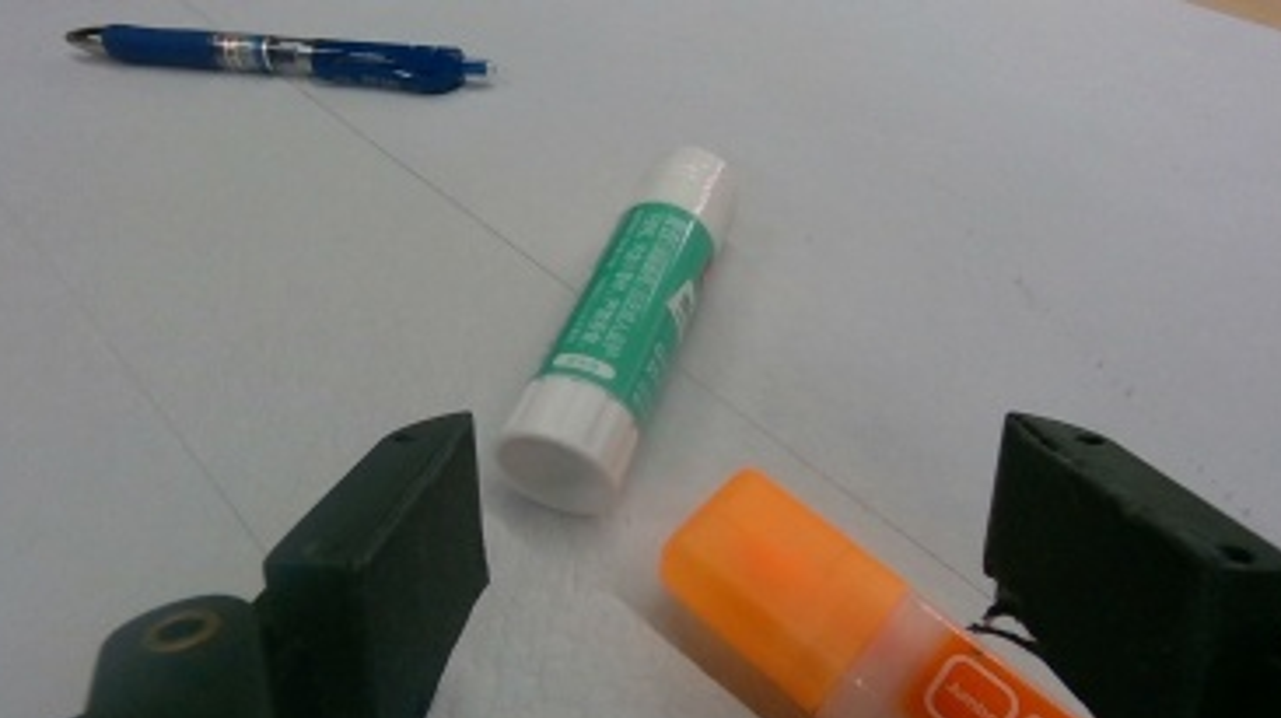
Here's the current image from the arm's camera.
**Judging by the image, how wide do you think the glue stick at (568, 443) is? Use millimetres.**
roughly 22 millimeters

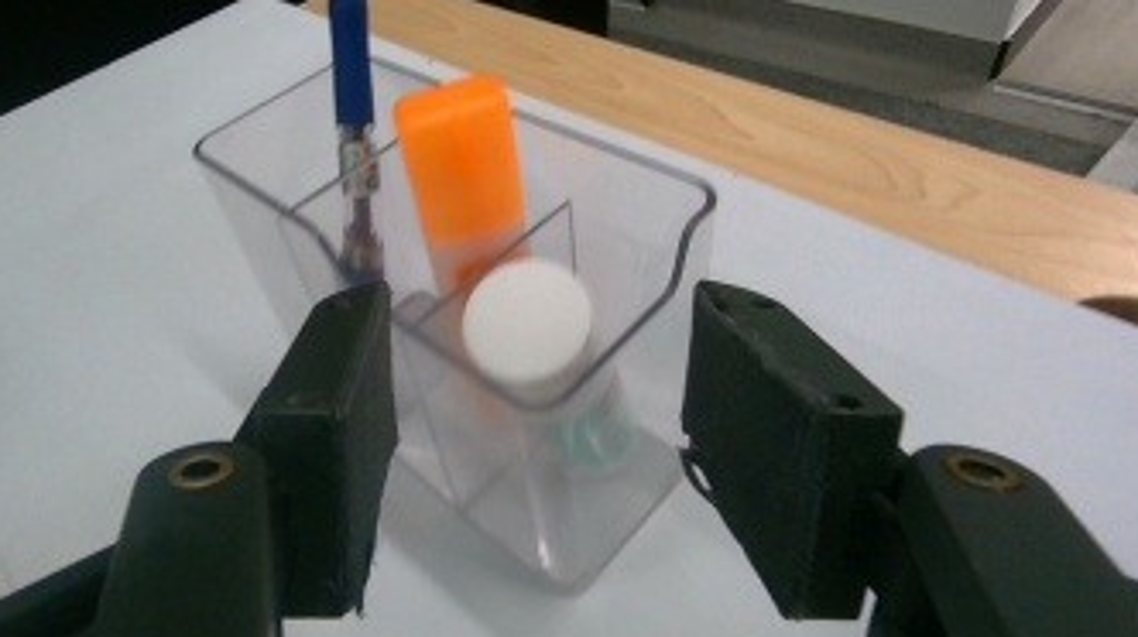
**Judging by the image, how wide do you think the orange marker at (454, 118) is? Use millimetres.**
roughly 25 millimeters

